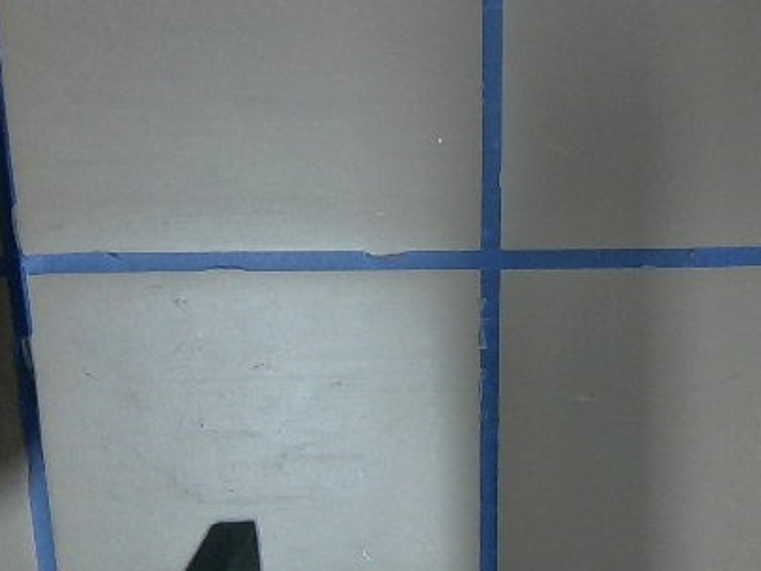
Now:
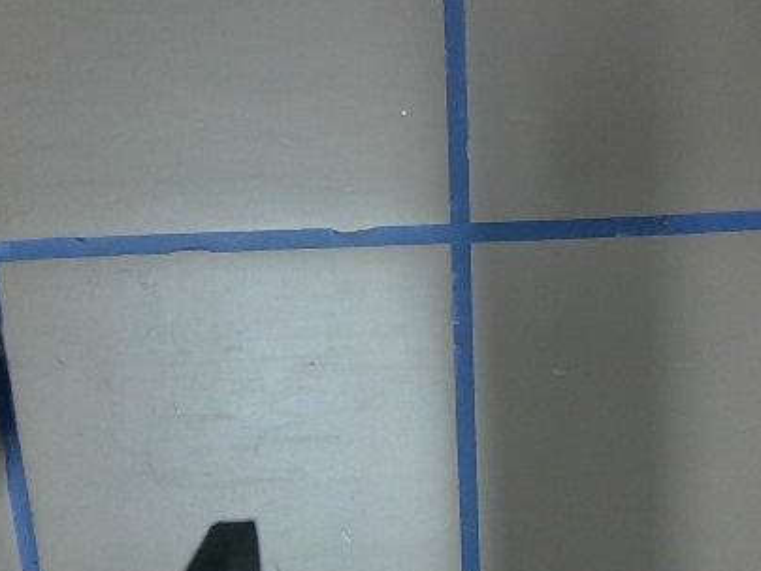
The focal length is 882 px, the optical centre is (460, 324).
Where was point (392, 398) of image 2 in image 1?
[417, 420]
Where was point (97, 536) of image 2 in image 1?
[116, 549]
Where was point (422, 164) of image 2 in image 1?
[455, 191]
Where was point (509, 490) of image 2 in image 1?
[528, 514]
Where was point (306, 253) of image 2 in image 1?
[337, 275]
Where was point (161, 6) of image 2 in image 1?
[204, 29]
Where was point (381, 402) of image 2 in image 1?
[405, 423]
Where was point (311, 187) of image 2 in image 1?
[345, 210]
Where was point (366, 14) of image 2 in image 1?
[406, 43]
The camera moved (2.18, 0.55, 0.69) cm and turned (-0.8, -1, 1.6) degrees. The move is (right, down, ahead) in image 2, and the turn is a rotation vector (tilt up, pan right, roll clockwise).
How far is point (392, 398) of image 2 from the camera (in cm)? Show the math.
Same point in image 1: (417, 420)
Lens distortion: small
With the camera's turn undone = (417, 420) rotated by (0.8, 1, -1.6) degrees = (435, 408)
Parallax in x = 435 - 392 = 43 px
Pixels from centre = 435 - 460 = -25 px
Depth = (focal length * move right - pixels from centre * move ahead) / parallax = (882 * 2.18 - (-25) * 0.69) / 43 = (1922.76 - (-17.25)) / 43 = 1940.01 / 43 = 45.1 cm
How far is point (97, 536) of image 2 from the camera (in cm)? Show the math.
Same point in image 1: (116, 549)
Lens distortion: small
With the camera's turn undone = (116, 549) rotated by (0.8, 1, -1.6) degrees = (141, 544)
Parallax in x = 141 - 97 = 44 px
Pixels from centre = 141 - 460 = -319 px
Depth = (focal length * move right - pixels from centre * move ahead) / parallax = (882 * 2.18 - (-319) * 0.69) / 44 = (1922.76 - (-220.11)) / 44 = 2142.87 / 44 = 48.7 cm
